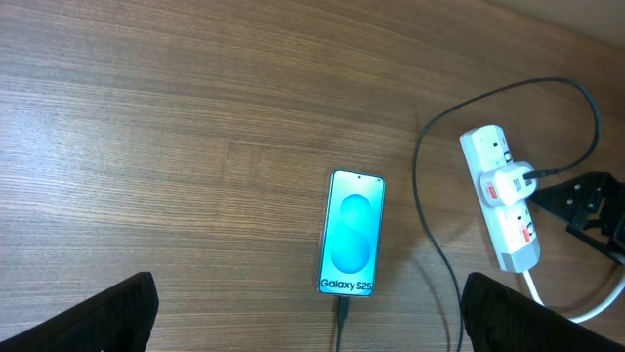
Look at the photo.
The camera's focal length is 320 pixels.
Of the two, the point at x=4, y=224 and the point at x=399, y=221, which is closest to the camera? The point at x=4, y=224 is nearer.
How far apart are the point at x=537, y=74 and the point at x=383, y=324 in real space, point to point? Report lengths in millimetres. Roughly 466mm.
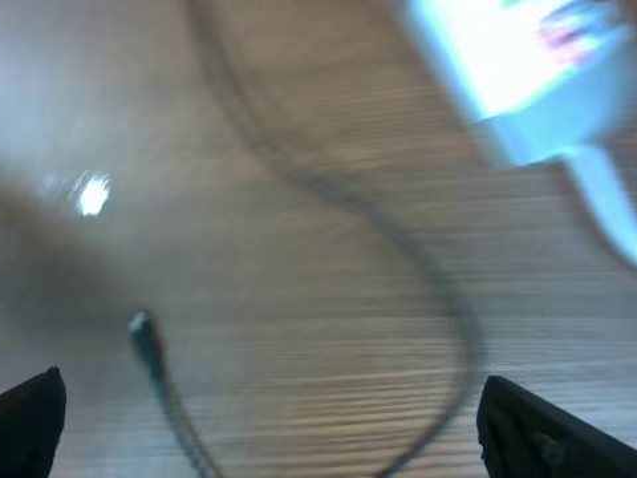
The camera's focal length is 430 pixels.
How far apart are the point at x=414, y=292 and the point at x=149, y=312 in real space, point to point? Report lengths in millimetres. Roughly 153mm.
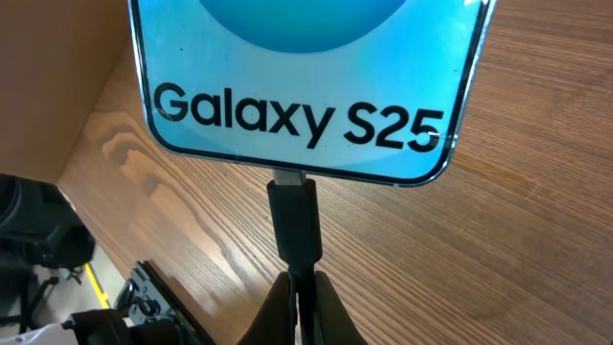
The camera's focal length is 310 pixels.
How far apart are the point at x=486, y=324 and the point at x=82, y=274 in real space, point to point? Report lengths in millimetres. Roughly 2303mm.
